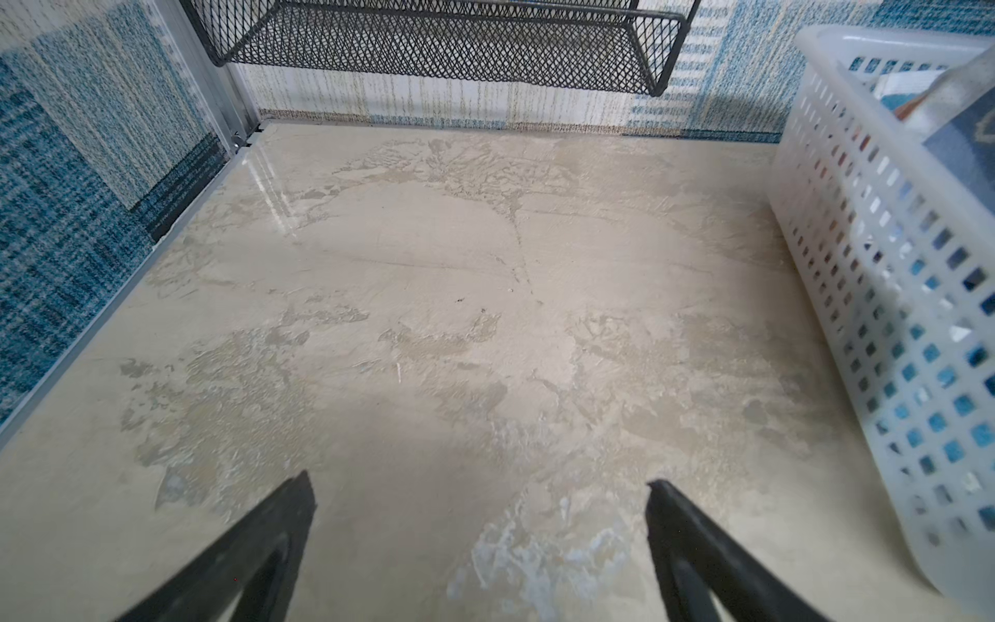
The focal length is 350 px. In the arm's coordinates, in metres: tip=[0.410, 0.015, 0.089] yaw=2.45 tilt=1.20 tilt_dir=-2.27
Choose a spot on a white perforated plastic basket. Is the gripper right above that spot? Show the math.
White perforated plastic basket: at (889, 231)
Where the gripper would land: (473, 549)
Offset right in the image ≈ 0.197 m
Offset up in the image ≈ 0.104 m
Image right, in the arm's axes = (cos(yaw), sin(yaw)) = (cos(2.45), sin(2.45)) = (-0.770, 0.638)
Image up, in the arm's axes = (-sin(yaw), cos(yaw)) = (-0.638, -0.770)
Move = offset right × image right + offset up × image up = 0.197 × (-0.770, 0.638) + 0.104 × (-0.638, -0.770) = (-0.218, 0.046) m
New position = tip + move = (0.410, 0.015) + (-0.218, 0.046) = (0.192, 0.061) m
Length of the move = √((-0.218)² + 0.046²) = 0.223 m
Lined up (within 0.02 m)? 0.223 ≥ 0.02, so no
